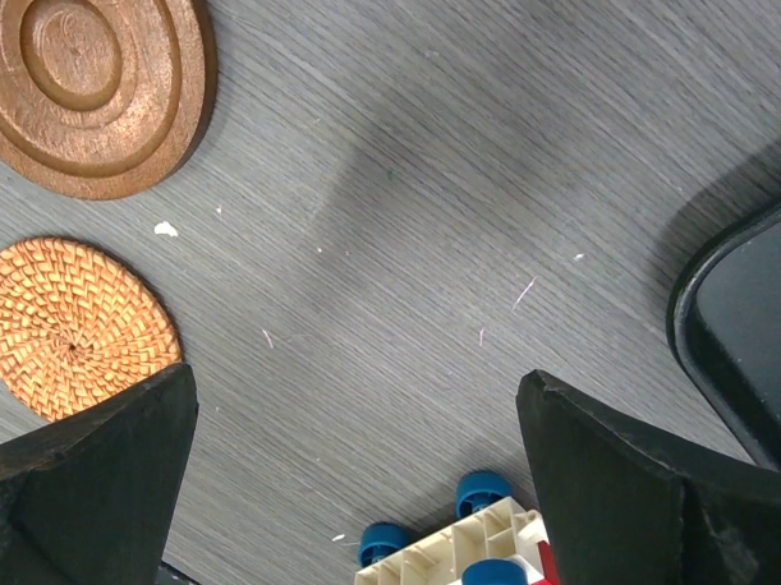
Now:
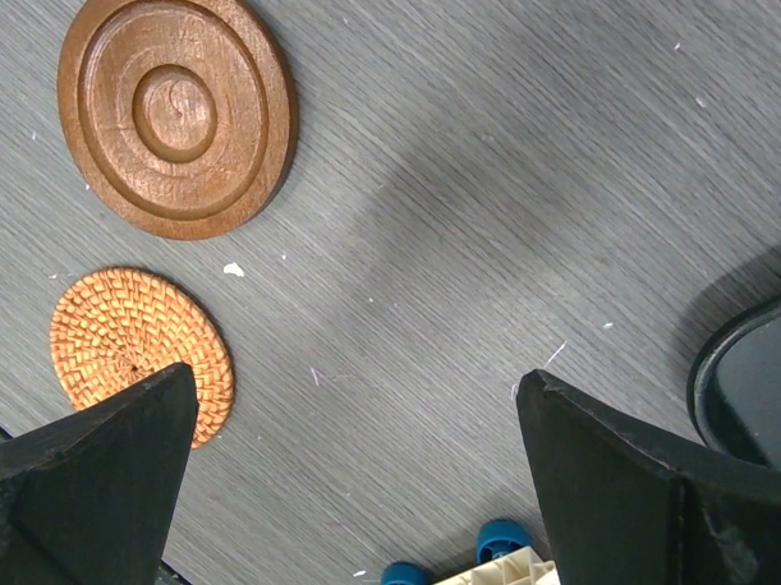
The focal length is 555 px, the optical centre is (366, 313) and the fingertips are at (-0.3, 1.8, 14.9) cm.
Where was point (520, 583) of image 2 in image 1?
[503, 535]
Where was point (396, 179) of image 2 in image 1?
[334, 110]
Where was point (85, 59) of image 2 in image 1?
out of view
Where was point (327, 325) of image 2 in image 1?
[275, 281]
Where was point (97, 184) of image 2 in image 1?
out of view
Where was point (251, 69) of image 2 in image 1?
out of view
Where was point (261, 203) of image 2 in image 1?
[184, 151]
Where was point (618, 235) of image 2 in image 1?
[584, 155]
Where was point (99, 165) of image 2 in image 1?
out of view
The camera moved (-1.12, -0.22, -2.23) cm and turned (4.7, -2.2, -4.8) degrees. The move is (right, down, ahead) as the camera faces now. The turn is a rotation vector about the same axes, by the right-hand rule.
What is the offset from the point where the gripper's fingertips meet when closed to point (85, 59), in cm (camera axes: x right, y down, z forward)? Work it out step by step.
Same point in image 1: out of view, so can't triangulate
Depth by eye ~ 23.6 cm
Right of the camera ~ -12.1 cm
Down from the camera ~ -11.0 cm
Offset = (right, down, depth) - fingertips = (-12.1, -11.0, 23.6) - (-0.3, 1.8, 14.9) = (-11.8, -12.8, 8.7) cm
Between the fingers? no
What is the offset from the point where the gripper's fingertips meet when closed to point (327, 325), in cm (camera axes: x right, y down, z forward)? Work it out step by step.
Same point in image 1: (275, 281)
Lens distortion: small
Corrected for the turn = (275, 281) rotated by (-4.7, 2.2, 4.8) degrees = (298, 320)
Disparity in x = 298 - 327 = -29 px
Pixels from centre = 298 - 366 = -68 px
Depth = (focal length * move right - pixels from centre * move ahead) / disparity = (555 * (-1.12) - (-68) * (-2.23)) / (-29) = (-621.6 - 151.64) / (-29) = -773.24 / (-29) = 26.7 cm
Right of the camera = (x - centre x) * depth / focal length = (327 - 366) * 26.7 / 555 = -1.9 cm
Down from the camera = (y - centre y) * depth / focal length = (325 - 313) * 26.7 / 555 = 0.6 cm
Offset = (right, down, depth) - fingertips = (-1.9, 0.6, 26.7) - (-0.3, 1.8, 14.9) = (-1.6, -1.2, 11.8) cm
Between the fingers? no
